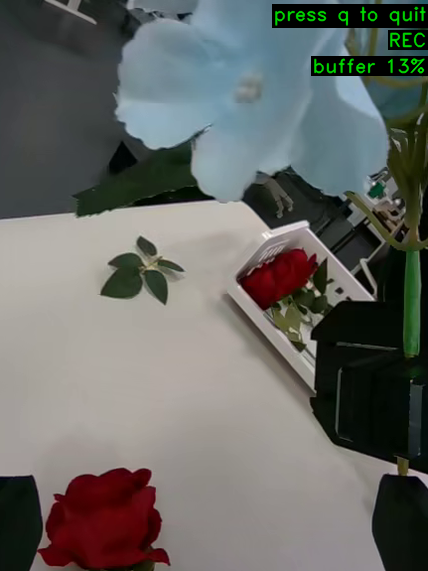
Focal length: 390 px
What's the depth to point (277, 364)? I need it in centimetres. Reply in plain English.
In this image, the depth of point (277, 364) is roughly 63.1 centimetres.
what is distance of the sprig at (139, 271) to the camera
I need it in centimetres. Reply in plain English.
The distance from the camera to the sprig at (139, 271) is 55.7 centimetres.
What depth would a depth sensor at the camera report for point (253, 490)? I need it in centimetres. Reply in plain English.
The range from the camera to point (253, 490) is 43.5 centimetres.
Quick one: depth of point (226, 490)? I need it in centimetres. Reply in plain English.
The distance between the lens and point (226, 490) is 41.3 centimetres.
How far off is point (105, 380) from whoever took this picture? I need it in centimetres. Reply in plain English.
From where the picture was taken, point (105, 380) is about 40.9 centimetres away.
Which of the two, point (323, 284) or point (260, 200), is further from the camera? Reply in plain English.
As for point (323, 284) and point (260, 200), the farther away is point (260, 200).
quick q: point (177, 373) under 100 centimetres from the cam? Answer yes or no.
yes
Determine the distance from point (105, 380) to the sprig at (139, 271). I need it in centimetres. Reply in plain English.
The distance of point (105, 380) from the sprig at (139, 271) is about 19.1 centimetres.
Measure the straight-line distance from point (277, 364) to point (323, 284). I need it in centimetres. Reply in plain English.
The vector from point (277, 364) to point (323, 284) has a length of 21.7 centimetres.
